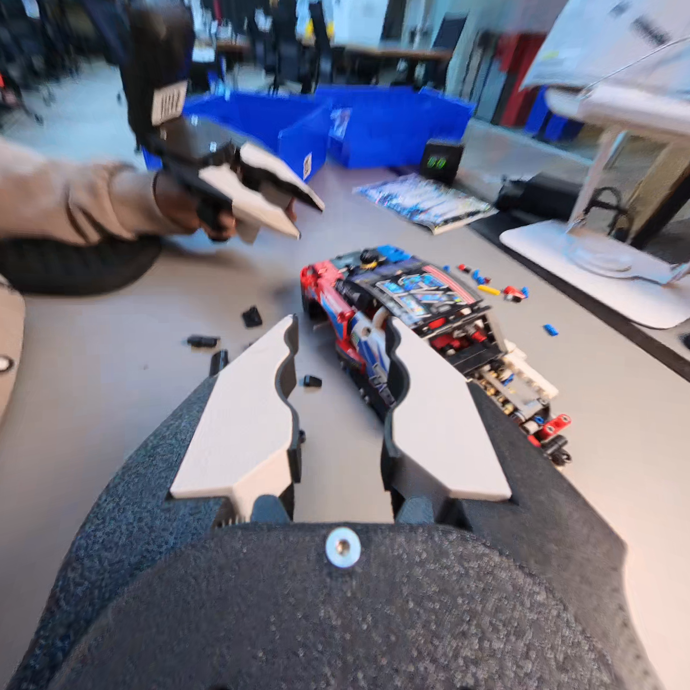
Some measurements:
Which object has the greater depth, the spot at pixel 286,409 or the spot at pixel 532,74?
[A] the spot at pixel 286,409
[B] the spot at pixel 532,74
[B] the spot at pixel 532,74

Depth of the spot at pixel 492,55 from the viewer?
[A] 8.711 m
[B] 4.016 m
[B] 4.016 m

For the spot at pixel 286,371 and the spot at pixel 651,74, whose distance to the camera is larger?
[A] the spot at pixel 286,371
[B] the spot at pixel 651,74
[B] the spot at pixel 651,74

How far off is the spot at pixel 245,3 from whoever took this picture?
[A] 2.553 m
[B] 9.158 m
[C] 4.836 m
[C] 4.836 m

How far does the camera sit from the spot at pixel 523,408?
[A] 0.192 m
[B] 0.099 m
[A] 0.192 m

